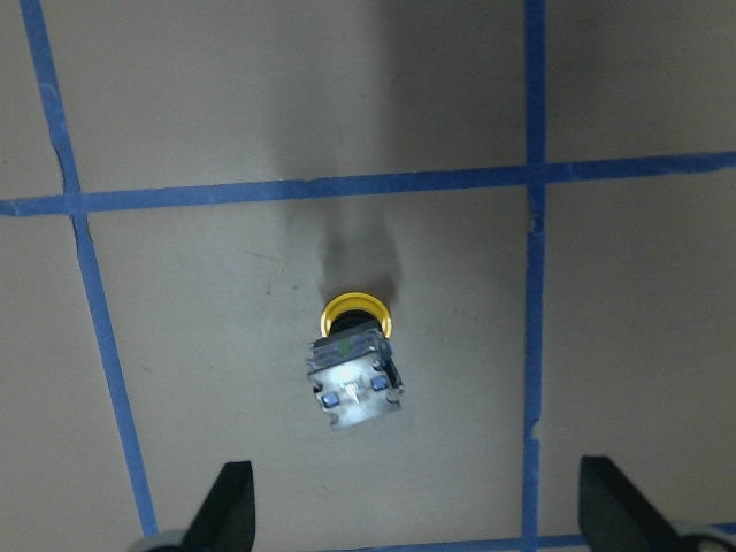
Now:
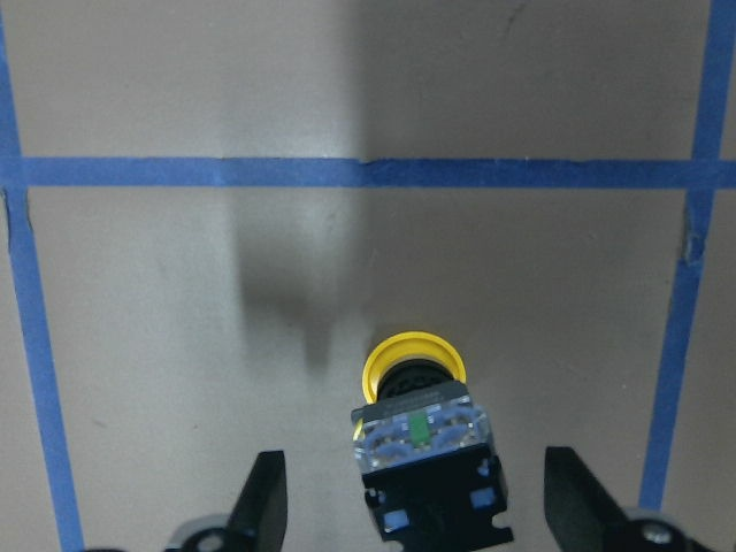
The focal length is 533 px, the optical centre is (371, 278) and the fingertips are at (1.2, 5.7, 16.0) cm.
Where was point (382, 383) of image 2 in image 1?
[331, 327]
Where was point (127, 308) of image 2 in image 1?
[159, 289]
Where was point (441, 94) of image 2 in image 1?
[352, 134]
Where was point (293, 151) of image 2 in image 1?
[259, 177]
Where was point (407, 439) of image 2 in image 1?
[337, 354]
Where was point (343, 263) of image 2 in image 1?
[299, 250]
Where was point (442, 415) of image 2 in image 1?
[358, 339]
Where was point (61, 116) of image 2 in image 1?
[105, 165]
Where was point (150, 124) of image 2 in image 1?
[164, 167]
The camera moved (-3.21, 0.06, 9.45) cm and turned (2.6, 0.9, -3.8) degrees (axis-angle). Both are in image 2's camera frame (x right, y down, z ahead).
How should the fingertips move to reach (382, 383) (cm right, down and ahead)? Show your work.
Match in image 1: (331, 327)
Lens distortion: small
Without the rotation = (331, 327) rotated by (-2.6, -0.9, 3.8) degrees = (318, 349)
Disparity in x = 318 − 382 = -64 px
Pixels from centre = 318 − 371 = -53 px
Depth = (focal length × move right − pixels from centre × move ahead) ÷ disparity = (533 × (-3.21) − (-53) × 9.45) ÷ (-64) = (-1710.93 − (-500.85)) ÷ (-64) = -1210.08 ÷ (-64) = 18.9 cm
Right of the camera = (x − centre x) × depth ÷ focal length = (382 − 371) × 18.9 ÷ 533 = 0.4 cm
Down from the camera = (y − centre y) × depth ÷ focal length = (383 − 278) × 18.9 ÷ 533 = 3.7 cm
From the fingertips = (right, down, depth) − fingertips = (0.4, 3.7, 18.9) − (1.2, 5.7, 16.0) = (-0.8, -2.0, 2.9) cm
If I closed now, would that point be between the fingertips? no
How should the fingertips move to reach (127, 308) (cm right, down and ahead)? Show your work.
Match in image 1: (159, 289)
Lens distortion: small
Without the rotation = (159, 289) rotated by (-2.6, -0.9, 3.8) degrees = (148, 299)
Disparity in x = 148 − 127 = 21 px
Pixels from centre = 148 − 371 = -223 px
Depth = (focal length × move right − pixels from centre × move ahead) ÷ disparity = (533 × (-3.21) − (-223) × 9.45) ÷ 21 = (-1710.93 − (-2107.35)) ÷ 21 = 396.42 ÷ 21 = 18.9 cm
Right of the camera = (x − centre x) × depth ÷ focal length = (127 − 371) × 18.9 ÷ 533 = -8.7 cm
Down from the camera = (y − centre y) × depth ÷ focal length = (308 − 278) × 18.9 ÷ 533 = 1.1 cm
From the fingertips = (right, down, depth) − fingertips = (-8.7, 1.1, 18.9) − (1.2, 5.7, 16.0) = (-9.9, -4.6, 2.9) cm
If I closed now, would that point be between the fingertips? no
